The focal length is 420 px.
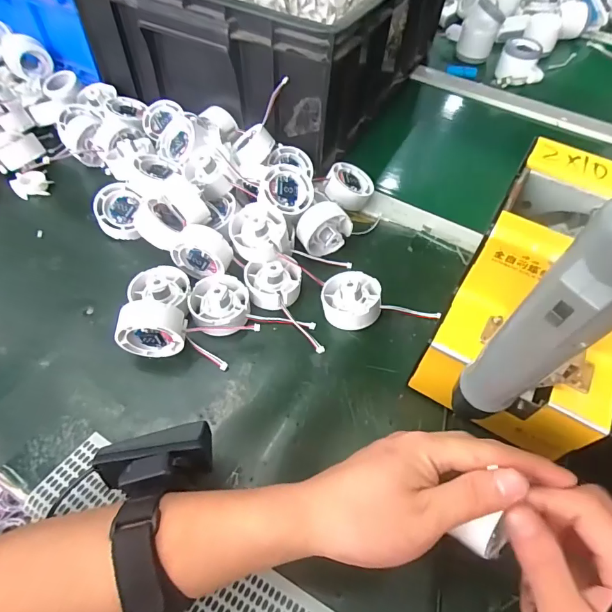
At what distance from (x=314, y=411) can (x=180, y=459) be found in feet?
0.372

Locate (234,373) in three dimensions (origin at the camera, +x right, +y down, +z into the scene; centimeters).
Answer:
(-6.2, 5.9, 36.2)

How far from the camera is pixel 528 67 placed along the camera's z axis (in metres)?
0.667

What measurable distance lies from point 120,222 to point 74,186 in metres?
0.120

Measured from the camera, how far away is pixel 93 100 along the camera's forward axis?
0.545 meters

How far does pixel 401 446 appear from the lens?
239mm

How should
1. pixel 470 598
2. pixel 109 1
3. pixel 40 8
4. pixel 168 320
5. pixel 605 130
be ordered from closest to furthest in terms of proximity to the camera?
pixel 470 598 → pixel 168 320 → pixel 109 1 → pixel 40 8 → pixel 605 130

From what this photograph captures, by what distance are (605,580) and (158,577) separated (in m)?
0.228

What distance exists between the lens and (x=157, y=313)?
33.2 cm

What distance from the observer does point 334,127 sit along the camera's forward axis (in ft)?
1.618

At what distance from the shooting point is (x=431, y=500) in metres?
0.219

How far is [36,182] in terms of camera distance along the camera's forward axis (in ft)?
1.579

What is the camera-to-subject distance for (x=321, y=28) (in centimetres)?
37.8

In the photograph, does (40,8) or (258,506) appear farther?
(40,8)

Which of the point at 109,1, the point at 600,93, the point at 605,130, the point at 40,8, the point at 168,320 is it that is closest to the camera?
the point at 168,320

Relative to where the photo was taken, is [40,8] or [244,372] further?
[40,8]

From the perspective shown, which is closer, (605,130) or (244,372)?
(244,372)

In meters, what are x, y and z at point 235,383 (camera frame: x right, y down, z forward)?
(-0.060, 0.066, 0.355)

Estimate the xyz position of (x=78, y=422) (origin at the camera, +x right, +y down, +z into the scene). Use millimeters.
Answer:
(-182, 93, 333)

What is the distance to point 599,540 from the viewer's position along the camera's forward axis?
0.706 ft

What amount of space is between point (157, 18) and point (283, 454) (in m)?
0.460

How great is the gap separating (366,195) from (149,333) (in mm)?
278

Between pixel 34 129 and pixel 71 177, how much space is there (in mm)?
89
